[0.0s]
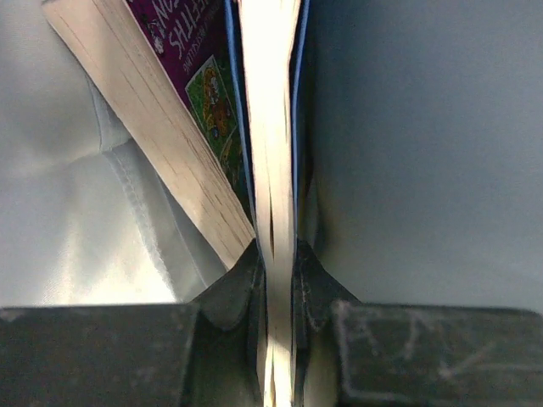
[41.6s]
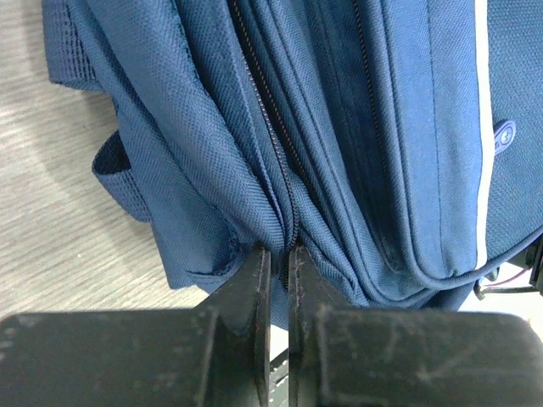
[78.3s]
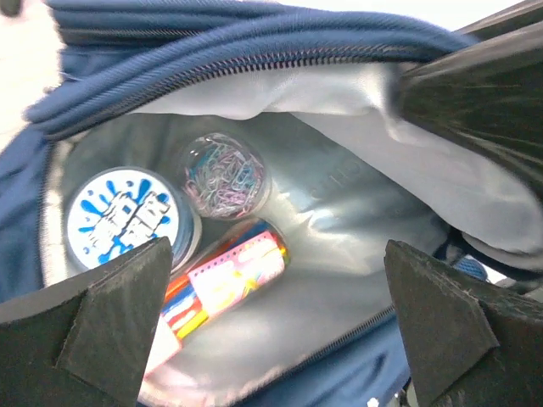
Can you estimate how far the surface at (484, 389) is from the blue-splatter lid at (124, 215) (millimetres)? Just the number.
185

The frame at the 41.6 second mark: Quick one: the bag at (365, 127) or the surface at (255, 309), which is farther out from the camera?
bag at (365, 127)

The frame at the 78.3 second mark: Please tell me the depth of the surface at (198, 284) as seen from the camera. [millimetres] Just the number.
232

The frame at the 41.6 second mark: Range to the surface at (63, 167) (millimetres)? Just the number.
164

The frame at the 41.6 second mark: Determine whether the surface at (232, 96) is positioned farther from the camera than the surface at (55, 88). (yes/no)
No

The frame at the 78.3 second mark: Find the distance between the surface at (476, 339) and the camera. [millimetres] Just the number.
80

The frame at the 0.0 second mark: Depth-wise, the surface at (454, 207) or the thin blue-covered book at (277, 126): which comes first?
thin blue-covered book at (277, 126)

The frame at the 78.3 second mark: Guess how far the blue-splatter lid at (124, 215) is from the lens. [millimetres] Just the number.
206

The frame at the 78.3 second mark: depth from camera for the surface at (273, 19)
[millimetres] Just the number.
89

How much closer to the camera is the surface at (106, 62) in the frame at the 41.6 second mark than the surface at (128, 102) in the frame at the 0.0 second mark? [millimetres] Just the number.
21

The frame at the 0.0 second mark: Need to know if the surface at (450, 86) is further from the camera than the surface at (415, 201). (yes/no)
No

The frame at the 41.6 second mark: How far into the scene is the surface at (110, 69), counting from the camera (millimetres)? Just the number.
122

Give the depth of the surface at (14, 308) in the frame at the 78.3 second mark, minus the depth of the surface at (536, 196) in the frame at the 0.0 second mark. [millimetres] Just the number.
-58

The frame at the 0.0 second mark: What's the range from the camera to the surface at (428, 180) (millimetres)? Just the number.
161

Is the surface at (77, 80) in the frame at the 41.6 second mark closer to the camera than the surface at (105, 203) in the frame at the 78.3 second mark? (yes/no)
Yes

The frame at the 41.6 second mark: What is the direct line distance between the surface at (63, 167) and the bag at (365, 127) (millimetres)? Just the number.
131

